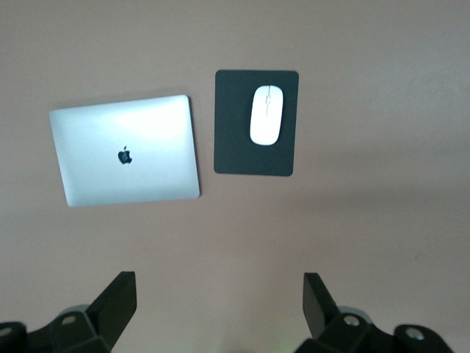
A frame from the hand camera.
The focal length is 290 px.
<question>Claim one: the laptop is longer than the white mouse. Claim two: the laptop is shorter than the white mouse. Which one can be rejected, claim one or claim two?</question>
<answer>claim two</answer>
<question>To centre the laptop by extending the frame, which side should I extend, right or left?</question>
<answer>left</answer>
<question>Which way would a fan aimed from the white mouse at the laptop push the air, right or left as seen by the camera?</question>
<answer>left</answer>
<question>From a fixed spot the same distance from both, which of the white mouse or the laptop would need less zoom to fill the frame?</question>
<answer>the laptop</answer>
